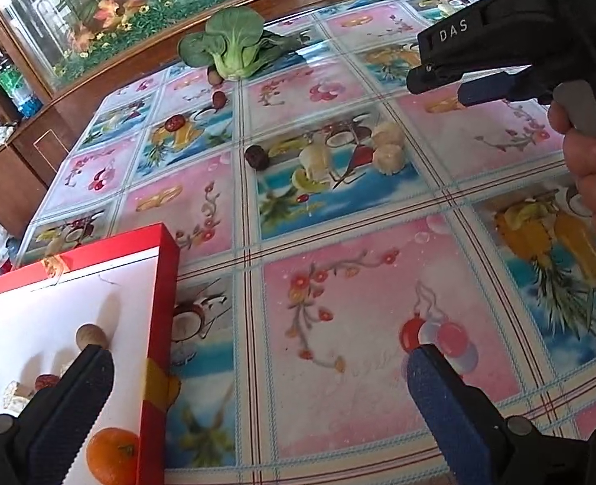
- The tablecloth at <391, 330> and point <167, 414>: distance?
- A straight line from the tablecloth at <391, 330> to point <167, 414> would be 13.5 cm long.
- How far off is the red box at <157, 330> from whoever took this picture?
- From the lens, the red box at <157, 330> is about 20.1 cm away.
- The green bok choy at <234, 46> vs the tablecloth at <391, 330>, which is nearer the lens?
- Of the green bok choy at <234, 46> and the tablecloth at <391, 330>, the shallower in depth is the tablecloth.
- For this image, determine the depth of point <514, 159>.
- Seen from the camera, point <514, 159> lies at a depth of 23.5 cm.
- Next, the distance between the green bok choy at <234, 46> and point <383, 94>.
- Point <383, 94> lies at a distance from the green bok choy at <234, 46> of about 22.3 cm.
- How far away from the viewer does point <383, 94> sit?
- Point <383, 94> lies at roughly 33.3 cm from the camera.
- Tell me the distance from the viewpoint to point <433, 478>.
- From where the picture was taken, point <433, 478> is about 12.8 cm away.
